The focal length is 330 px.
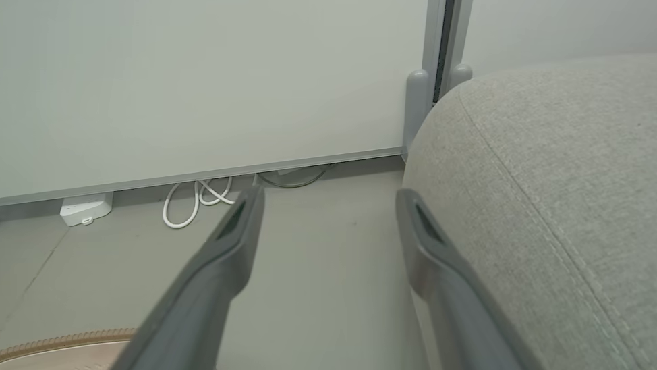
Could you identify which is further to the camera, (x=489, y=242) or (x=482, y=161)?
(x=482, y=161)

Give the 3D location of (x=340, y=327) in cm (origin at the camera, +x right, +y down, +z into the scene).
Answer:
(1.7, 21.1, 49.3)

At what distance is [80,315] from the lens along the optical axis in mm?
538

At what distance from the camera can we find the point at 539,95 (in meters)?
0.260

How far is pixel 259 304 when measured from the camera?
533 mm

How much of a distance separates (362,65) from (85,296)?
0.621 meters

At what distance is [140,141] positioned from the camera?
2.006ft

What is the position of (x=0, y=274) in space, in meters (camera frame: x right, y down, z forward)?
(-0.630, 0.172, 0.615)

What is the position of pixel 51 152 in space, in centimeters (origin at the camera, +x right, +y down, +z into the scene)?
(-51.9, -6.0, 60.8)

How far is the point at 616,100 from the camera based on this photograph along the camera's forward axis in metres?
0.231

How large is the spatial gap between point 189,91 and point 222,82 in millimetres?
59

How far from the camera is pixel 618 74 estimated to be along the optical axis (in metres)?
0.265

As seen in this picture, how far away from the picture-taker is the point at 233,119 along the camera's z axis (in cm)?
60.2

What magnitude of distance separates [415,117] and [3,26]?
0.677 m

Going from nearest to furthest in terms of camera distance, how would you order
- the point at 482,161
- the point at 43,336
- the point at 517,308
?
the point at 517,308 < the point at 482,161 < the point at 43,336

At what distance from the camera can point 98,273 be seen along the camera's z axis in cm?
60.2

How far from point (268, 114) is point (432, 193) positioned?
15.44 inches

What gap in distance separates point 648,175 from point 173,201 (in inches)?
29.97

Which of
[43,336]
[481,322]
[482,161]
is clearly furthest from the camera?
[43,336]

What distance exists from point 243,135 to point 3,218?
0.619m

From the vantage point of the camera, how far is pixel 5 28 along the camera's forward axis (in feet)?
1.526

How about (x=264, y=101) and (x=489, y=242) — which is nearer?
(x=489, y=242)

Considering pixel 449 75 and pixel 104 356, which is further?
pixel 449 75
